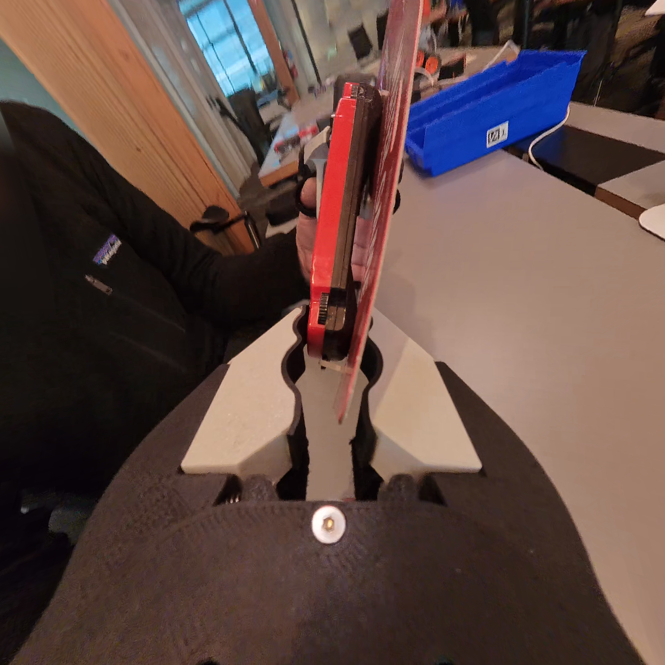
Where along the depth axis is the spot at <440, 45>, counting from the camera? Approximately 3295 mm.
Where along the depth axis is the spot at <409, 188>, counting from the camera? Approximately 633 mm.
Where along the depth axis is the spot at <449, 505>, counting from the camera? Approximately 56 mm.
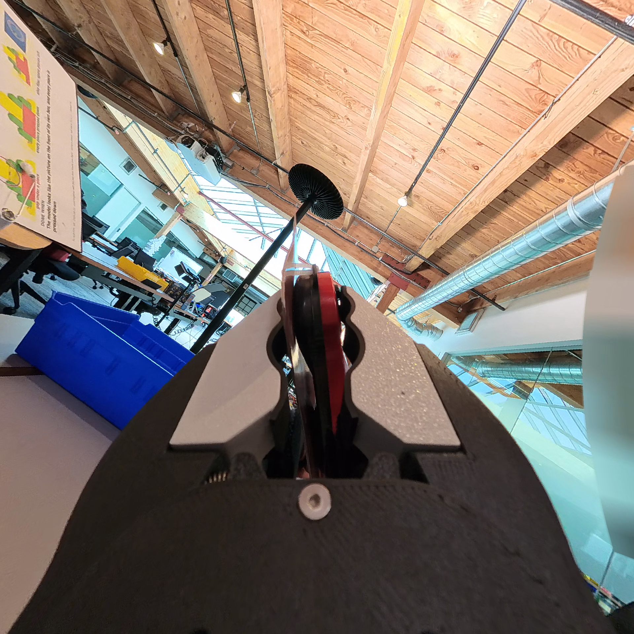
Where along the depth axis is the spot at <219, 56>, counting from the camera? Approximately 3234 mm.
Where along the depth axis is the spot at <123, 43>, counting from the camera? Approximately 3855 mm.
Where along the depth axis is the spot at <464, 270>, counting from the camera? Approximately 2723 mm.
